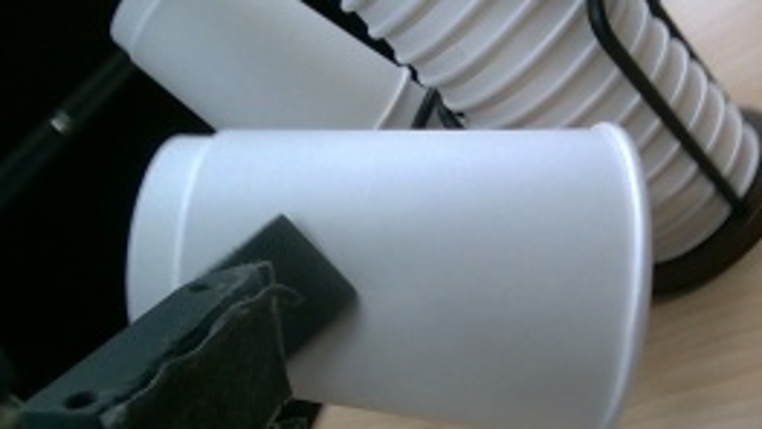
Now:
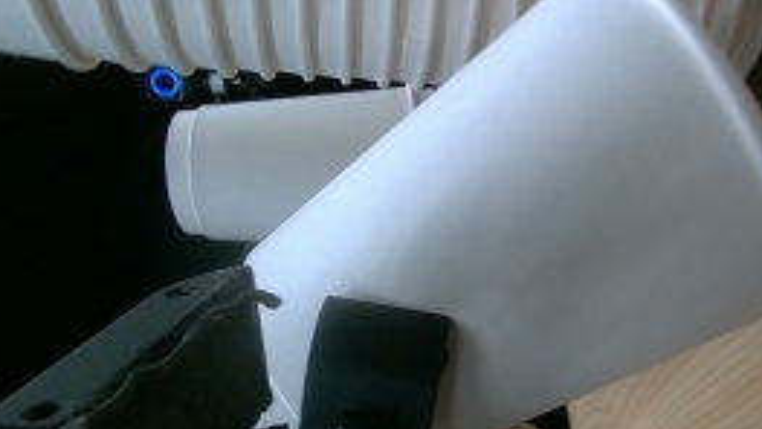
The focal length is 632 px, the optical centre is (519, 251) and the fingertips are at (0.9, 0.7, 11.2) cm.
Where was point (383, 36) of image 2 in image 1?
[439, 31]
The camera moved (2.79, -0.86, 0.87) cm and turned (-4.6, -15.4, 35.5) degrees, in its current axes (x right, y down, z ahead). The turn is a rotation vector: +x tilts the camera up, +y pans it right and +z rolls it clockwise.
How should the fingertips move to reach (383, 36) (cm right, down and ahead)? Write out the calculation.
Same point in image 1: (439, 31)
Lens distortion: small
Corrected for the turn = (439, 31) rotated by (4.6, 15.4, -35.5) degrees = (470, 19)
Shift in x = 470 - 383 = 87 px
Pixels from centre = 470 - 519 = -49 px
Depth = (focal length * move right - pixels from centre * move ahead) / shift = (632 * 2.79 - (-49) * 0.87) / 87 = (1763.28 - (-42.63)) / 87 = 1805.91 / 87 = 20.8 cm
Right of the camera = (x - centre x) * depth / focal length = (383 - 519) * 20.8 / 632 = -4.5 cm
Down from the camera = (y - centre y) * depth / focal length = (36 - 251) * 20.8 / 632 = -7.1 cm
From the fingertips = (right, down, depth) - fingertips = (-4.5, -7.1, 20.8) - (0.9, 0.7, 11.2) = (-5.4, -7.8, 9.6) cm
Between the fingers? no
